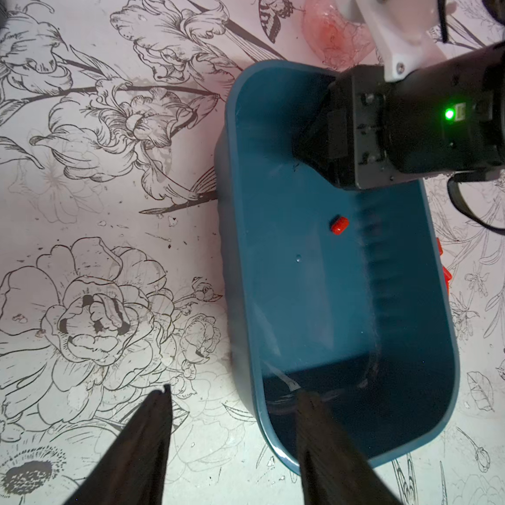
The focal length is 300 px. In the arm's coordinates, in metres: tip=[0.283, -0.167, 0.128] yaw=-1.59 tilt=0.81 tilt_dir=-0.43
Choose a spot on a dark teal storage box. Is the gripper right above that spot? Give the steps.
Dark teal storage box: at (341, 325)
Where the gripper would land: (169, 364)
Gap right in the picture ≈ 0.145 m
Gap up in the picture ≈ 0.023 m
Picture right, in the arm's axes = (cos(yaw), sin(yaw)) = (cos(-1.59), sin(-1.59)) = (-0.019, -1.000)
Picture up, in the arm's axes = (-sin(yaw), cos(yaw)) = (1.000, -0.019)
Move = gap right * picture right + gap up * picture up = 0.145 * (-0.019, -1.000) + 0.023 * (1.000, -0.019) = (0.020, -0.145) m
Goal = tip + move = (0.283, -0.167) + (0.020, -0.145) = (0.303, -0.312) m
Length of the move = sqrt(0.020^2 + (-0.145)^2) = 0.146 m
Lined up (within 0.02 m)? 0.146 >= 0.02, so no
